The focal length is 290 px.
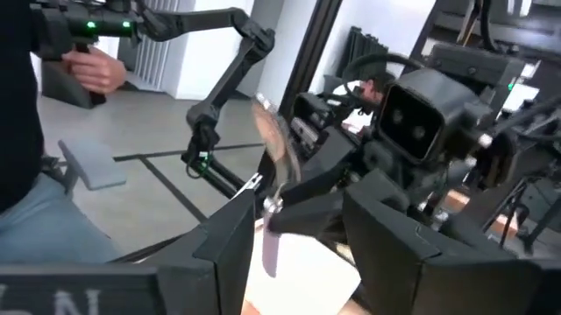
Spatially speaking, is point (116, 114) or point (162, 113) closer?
point (116, 114)

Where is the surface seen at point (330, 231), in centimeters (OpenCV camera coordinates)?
(3.1, 4.6, 17.0)

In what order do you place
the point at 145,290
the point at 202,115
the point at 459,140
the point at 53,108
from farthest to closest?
the point at 53,108, the point at 202,115, the point at 459,140, the point at 145,290

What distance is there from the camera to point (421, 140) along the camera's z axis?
178 millimetres

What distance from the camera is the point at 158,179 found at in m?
2.181

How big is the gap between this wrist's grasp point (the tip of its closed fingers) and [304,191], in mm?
67

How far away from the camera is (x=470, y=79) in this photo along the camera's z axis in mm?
209

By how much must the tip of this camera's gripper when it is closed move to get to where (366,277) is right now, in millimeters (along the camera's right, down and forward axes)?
(17, 20, -21)

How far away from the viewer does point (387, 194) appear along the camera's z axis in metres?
0.167

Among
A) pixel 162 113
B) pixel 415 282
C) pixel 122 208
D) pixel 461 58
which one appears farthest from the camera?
pixel 162 113

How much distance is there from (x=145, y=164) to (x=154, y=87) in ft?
6.939

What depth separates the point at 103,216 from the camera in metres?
1.662

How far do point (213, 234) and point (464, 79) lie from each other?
0.225 m

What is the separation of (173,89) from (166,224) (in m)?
2.639

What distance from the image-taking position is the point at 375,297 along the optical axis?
8.2 centimetres

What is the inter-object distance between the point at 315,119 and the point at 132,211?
1.842m

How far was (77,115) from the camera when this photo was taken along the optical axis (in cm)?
264.2

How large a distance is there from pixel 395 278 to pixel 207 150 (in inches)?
29.46

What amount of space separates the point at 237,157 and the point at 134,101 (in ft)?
5.255

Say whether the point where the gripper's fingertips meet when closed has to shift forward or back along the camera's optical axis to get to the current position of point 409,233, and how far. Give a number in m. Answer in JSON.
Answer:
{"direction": "back", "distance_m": 0.037}

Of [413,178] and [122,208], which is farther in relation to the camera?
[122,208]

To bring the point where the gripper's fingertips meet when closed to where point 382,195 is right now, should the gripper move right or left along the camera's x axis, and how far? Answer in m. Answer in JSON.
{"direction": "right", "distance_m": 0.051}

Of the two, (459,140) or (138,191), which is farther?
(138,191)

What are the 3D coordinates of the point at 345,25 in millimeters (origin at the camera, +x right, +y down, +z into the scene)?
(785, -1502, 3299)

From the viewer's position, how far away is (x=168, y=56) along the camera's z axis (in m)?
3.844

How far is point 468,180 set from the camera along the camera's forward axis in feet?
0.838

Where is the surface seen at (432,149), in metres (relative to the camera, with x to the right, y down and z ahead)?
(0.095, -0.003, 0.174)
